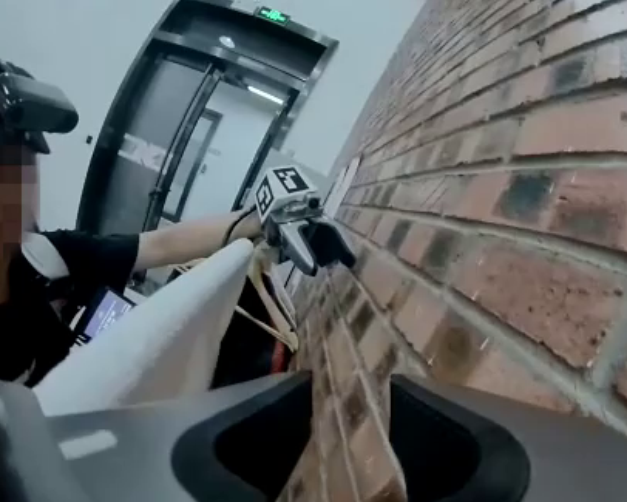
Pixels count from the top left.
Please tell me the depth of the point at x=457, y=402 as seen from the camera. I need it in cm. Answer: 5.9
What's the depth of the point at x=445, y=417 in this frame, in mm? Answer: 54
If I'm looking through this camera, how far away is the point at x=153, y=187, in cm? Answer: 229.6
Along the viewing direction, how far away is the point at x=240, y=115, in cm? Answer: 385.6
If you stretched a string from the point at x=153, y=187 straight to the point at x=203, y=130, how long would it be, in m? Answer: 2.225
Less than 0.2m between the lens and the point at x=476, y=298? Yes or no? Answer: yes
